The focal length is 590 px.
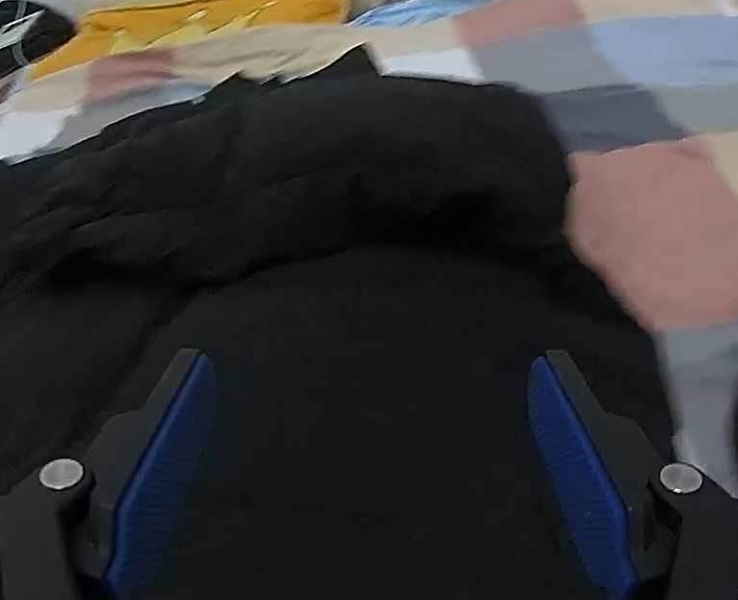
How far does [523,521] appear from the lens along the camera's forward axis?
0.740ft

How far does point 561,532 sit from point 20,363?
321mm

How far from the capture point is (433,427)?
0.270 metres

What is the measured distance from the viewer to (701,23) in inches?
25.97

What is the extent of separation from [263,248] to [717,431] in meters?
0.299

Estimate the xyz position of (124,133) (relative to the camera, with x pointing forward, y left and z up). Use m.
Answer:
(0.593, 0.272, 0.176)

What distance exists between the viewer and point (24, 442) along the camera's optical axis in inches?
10.86

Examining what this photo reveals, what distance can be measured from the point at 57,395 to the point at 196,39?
2.359ft

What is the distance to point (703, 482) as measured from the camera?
0.245ft

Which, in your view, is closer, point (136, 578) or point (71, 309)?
point (136, 578)

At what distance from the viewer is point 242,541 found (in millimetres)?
223

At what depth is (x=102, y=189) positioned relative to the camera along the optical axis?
416mm

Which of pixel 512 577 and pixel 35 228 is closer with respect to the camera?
pixel 512 577

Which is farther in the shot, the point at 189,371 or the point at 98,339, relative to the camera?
the point at 98,339

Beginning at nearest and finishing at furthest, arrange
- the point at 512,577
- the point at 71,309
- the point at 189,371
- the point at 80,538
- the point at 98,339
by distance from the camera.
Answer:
the point at 80,538, the point at 189,371, the point at 512,577, the point at 98,339, the point at 71,309

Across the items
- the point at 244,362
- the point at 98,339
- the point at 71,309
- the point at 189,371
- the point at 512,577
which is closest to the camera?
the point at 189,371

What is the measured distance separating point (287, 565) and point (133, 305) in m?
0.229

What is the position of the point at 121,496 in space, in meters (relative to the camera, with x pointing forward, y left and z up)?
(0.075, 0.034, -0.029)

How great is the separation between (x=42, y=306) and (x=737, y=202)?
564mm

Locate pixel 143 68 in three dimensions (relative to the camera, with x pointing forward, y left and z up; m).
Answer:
(0.853, 0.370, 0.364)

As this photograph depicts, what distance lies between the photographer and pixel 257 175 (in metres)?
0.391

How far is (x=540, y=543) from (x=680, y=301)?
21.6cm

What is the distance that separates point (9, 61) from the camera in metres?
1.165
